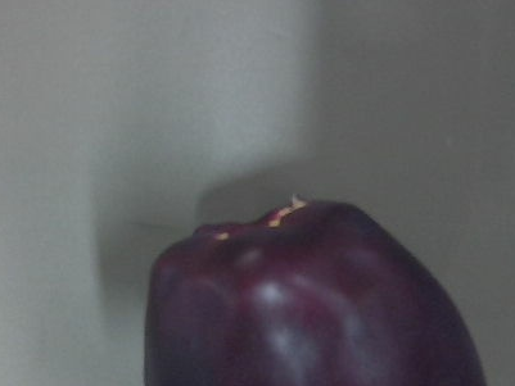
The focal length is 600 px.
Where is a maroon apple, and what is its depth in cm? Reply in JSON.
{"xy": [315, 382], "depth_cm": 12.6}
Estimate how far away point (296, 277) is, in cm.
13.1
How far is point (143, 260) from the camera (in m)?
0.18
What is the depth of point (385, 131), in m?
0.16
